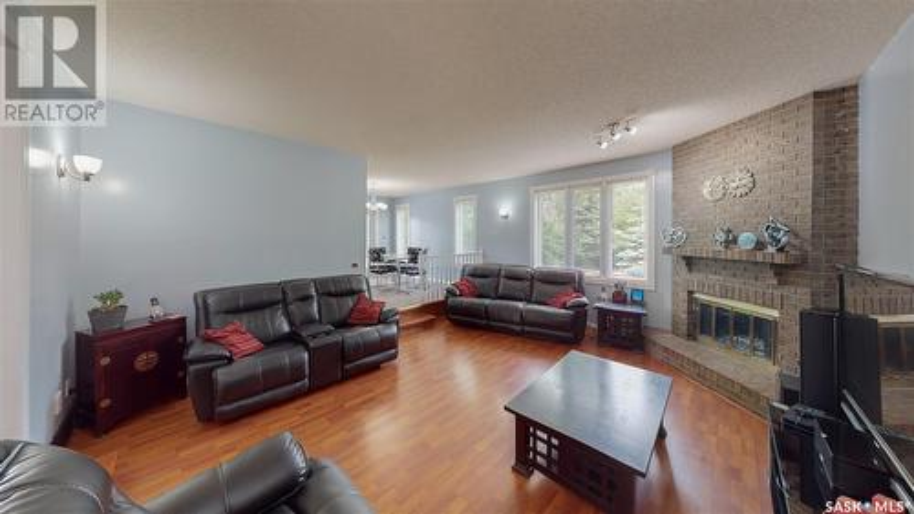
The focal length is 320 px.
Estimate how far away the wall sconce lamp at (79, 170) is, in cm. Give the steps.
Edge pixels: (56, 164), (102, 169)
Real size ≈ 34.1 cm
Apparent size = √((102 - 56)² + (169 - 164)²) = 46 px
Depth = focal length · real size / apparent size = 320 · 34.1 / 46 = 237.2 cm
